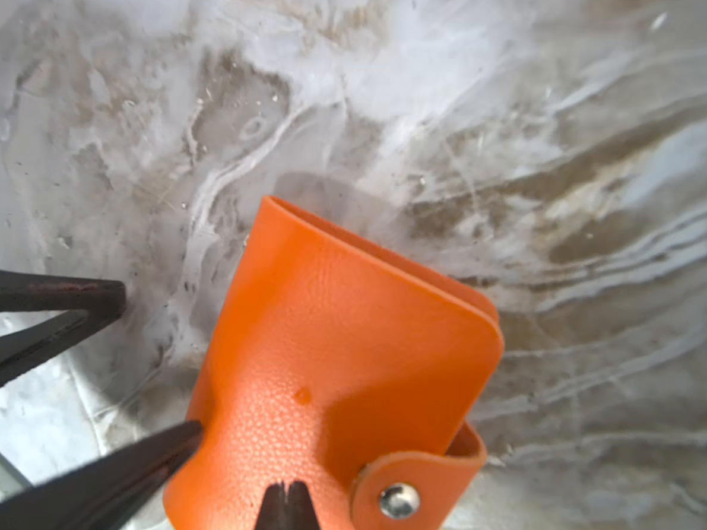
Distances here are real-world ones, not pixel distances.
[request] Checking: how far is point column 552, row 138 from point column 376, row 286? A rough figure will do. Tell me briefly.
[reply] Straight line: 54 mm.
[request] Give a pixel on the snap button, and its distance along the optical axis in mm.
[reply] column 398, row 500, 98 mm
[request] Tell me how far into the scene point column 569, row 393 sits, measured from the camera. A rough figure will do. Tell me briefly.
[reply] Estimated at 110 mm.
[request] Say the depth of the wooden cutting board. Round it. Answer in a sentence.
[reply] I can't answer that: there isn't a wooden cutting board in the photo.
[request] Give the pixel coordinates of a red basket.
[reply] I can't spot any red basket.
